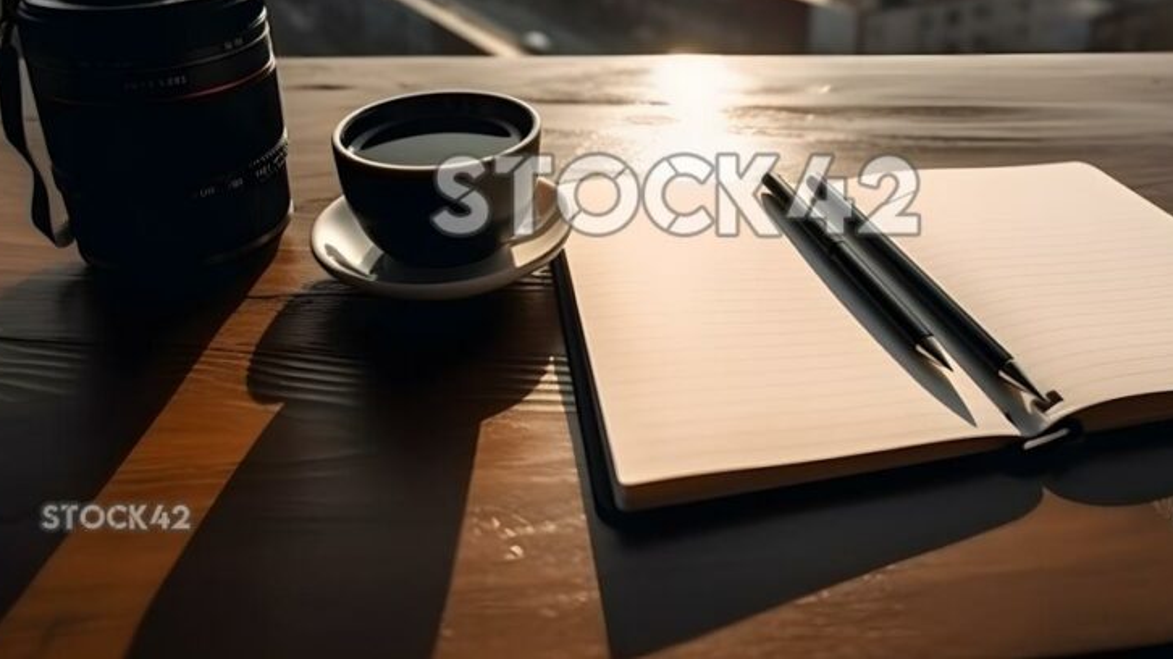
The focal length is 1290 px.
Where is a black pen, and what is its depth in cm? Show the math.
Position in the image: (937, 298)
Opposite edges: (816, 181), (1051, 404)
Size in pixels = √((1051 − 816)² + (404 − 181)²) = 324 px
Physical size ≈ 11.7 cm
Distance = focal length × physical size / size in pixels = 1290 × 11.7 / 324 = 46.6 cm
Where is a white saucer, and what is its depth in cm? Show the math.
Position in the image: (432, 280)
Opposite edges: (317, 259), (564, 243)
Size in pixels = √((564 − 317)² + (259 − 243)²) = 248 px
Physical size ≈ 9.4 cm
Distance = focal length × physical size / size in pixels = 1290 × 9.4 / 248 = 48.9 cm
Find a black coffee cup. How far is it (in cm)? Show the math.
Position in the image: (417, 162)
Opposite edges: (343, 188), (537, 154)
Size in pixels = √((537 − 343)² + (188 − 154)²) = 197 px
Physical size ≈ 7.3 cm
Distance = focal length × physical size / size in pixels = 1290 × 7.3 / 197 = 47.8 cm
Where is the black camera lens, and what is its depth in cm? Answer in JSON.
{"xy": [154, 105], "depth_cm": 46.1}
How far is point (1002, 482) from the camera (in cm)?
39.4
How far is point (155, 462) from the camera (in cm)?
39.8
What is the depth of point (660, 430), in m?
0.396
